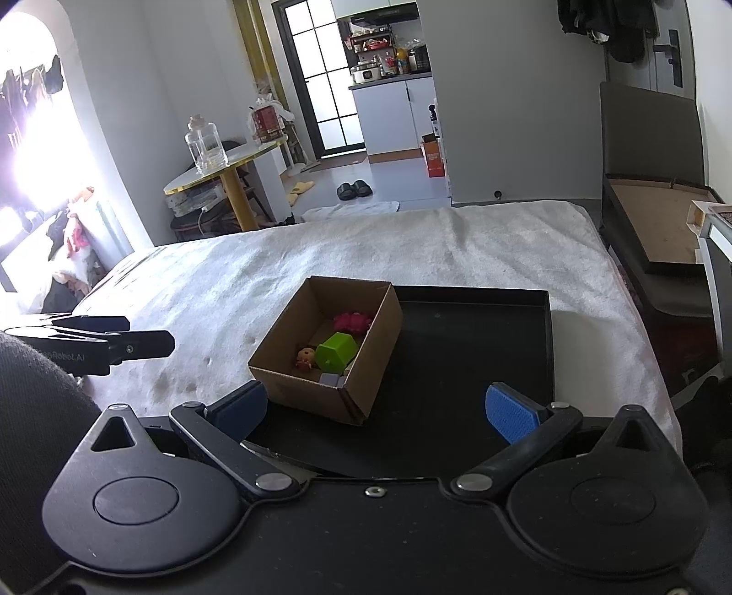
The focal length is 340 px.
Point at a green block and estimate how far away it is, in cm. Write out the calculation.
Pixel: (334, 354)
Edges: (323, 370), (348, 334)
Span in the image = sqrt((348 - 323)**2 + (370 - 334)**2) = 44 px
Actual span ~ 6.1 cm
Depth = focal length * actual span / span in the image = 340 * 6.1 / 44 = 47.1 cm
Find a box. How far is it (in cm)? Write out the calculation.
Pixel: (303, 323)
Edges: (275, 321), (387, 362)
Span in the image = sqrt((387 - 275)**2 + (362 - 321)**2) = 119 px
Actual span ~ 16.3 cm
Depth = focal length * actual span / span in the image = 340 * 16.3 / 119 = 46.6 cm
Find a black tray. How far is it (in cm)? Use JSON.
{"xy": [463, 339], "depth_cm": 47.4}
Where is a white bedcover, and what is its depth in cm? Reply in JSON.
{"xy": [219, 292], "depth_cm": 75.3}
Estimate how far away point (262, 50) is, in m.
2.42
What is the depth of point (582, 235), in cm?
59.7
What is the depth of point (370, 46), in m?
2.29
